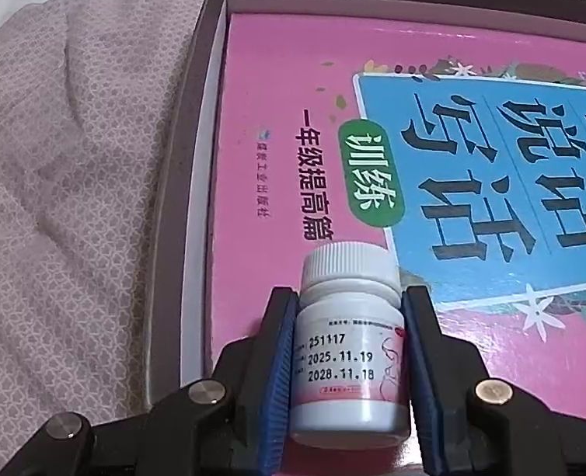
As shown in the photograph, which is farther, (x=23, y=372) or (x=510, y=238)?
(x=510, y=238)

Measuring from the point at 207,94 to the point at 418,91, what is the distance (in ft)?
0.303

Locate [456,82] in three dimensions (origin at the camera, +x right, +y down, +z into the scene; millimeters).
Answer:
(76, -72, 204)

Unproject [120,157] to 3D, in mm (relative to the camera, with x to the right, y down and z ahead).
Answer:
(-65, -29, 170)

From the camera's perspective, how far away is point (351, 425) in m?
0.092

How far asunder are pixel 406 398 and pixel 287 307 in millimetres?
35

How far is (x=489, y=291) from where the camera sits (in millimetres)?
146

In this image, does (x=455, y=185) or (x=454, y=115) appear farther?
(x=454, y=115)

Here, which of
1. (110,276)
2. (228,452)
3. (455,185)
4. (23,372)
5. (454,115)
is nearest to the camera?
(228,452)

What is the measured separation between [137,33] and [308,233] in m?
0.137

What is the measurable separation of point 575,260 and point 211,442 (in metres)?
0.142

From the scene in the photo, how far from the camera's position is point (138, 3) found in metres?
0.221

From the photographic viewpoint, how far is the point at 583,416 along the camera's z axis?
0.123m

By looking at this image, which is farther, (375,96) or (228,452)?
(375,96)

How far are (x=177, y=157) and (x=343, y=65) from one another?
0.335 feet

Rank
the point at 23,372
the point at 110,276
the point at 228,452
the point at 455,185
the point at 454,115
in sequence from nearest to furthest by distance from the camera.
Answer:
the point at 228,452, the point at 23,372, the point at 110,276, the point at 455,185, the point at 454,115

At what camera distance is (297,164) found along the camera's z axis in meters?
0.173

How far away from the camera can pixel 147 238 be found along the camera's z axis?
15.6 centimetres

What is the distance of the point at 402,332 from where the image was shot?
4.15 inches

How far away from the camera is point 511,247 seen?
156mm

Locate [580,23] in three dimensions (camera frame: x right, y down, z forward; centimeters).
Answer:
(17.3, -12.7, 22.8)

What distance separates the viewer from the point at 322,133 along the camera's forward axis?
0.182 meters
